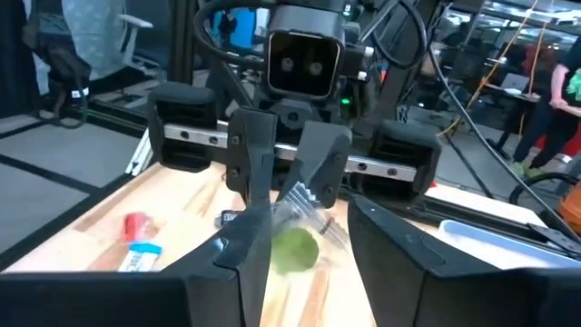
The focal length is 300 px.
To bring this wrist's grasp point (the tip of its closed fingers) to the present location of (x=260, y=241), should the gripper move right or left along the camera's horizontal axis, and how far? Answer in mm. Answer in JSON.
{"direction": "left", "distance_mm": 18}

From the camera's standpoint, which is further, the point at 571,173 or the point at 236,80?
the point at 571,173

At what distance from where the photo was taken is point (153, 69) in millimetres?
2396

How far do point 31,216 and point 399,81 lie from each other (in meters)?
1.757

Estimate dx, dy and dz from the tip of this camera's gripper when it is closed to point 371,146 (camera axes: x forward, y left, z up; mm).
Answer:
(85, -44, 28)

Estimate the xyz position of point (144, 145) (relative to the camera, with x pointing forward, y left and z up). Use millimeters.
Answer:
(486, 237, 25)

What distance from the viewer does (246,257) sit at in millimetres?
62

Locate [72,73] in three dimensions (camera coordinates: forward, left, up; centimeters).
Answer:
(54.2, 40.1, 16.2)

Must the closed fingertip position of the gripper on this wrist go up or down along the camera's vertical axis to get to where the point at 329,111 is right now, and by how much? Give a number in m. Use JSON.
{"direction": "up", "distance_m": 0.052}

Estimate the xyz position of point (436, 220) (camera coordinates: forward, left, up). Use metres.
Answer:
(0.514, -0.258, -0.104)

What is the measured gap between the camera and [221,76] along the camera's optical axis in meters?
0.478

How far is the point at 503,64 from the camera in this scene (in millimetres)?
3334

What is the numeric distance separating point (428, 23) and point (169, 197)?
1.444 feet

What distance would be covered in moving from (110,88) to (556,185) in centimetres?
414.4

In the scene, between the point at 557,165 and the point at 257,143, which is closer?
the point at 257,143

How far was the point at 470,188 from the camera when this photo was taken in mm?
2675

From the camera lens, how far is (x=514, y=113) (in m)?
3.475

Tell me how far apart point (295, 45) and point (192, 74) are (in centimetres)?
39.9

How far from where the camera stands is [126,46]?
2.311 m

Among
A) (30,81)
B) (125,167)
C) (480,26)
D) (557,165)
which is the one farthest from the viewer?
(480,26)

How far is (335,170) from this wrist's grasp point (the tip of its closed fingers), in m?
0.069

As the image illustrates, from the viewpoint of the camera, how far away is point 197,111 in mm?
198

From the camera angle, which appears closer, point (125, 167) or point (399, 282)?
point (399, 282)

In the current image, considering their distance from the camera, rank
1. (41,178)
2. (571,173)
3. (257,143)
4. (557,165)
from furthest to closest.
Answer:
(557,165) → (571,173) → (41,178) → (257,143)

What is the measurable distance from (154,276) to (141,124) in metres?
0.620

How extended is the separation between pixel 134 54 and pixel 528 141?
388.0cm

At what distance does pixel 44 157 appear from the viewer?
182.2 centimetres
